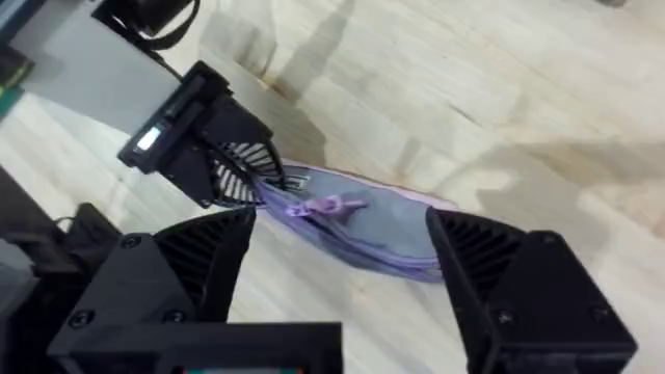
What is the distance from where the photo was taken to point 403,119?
1.264ft

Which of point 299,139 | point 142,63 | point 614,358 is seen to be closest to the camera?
point 614,358

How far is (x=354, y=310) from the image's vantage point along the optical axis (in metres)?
0.417

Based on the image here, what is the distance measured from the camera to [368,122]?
1.307 feet

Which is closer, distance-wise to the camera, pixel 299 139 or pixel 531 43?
pixel 531 43

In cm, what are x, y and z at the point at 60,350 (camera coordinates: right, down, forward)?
(-7.2, 4.4, 9.9)

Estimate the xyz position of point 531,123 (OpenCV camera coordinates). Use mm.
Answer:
(177, -53, 347)

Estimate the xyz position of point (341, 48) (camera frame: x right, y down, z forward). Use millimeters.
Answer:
(4, -141, 403)

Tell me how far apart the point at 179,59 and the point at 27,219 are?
0.359m

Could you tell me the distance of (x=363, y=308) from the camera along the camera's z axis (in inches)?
16.28

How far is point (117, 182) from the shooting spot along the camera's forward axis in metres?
0.525

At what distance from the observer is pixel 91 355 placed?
9.8 cm

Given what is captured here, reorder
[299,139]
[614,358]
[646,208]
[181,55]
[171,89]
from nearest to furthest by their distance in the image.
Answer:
[614,358]
[171,89]
[646,208]
[299,139]
[181,55]

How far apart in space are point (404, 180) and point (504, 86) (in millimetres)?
127

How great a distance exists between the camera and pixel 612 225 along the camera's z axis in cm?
33.0

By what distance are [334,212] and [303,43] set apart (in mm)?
206

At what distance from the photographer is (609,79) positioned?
32.5 centimetres

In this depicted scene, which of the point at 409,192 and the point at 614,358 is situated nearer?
the point at 614,358

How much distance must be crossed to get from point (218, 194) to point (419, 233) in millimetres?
172

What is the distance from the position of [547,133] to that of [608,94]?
0.185 feet

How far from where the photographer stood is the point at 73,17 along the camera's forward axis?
0.198 m

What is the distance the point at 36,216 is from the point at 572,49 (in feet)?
2.382
